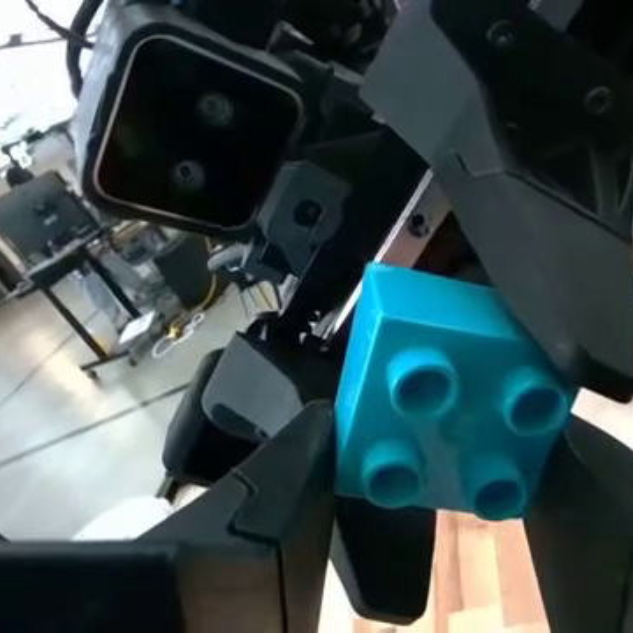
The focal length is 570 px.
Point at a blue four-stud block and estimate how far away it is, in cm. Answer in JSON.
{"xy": [454, 401], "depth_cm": 8.3}
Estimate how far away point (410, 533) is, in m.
0.127
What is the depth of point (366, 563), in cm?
11.2
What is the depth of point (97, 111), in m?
0.135
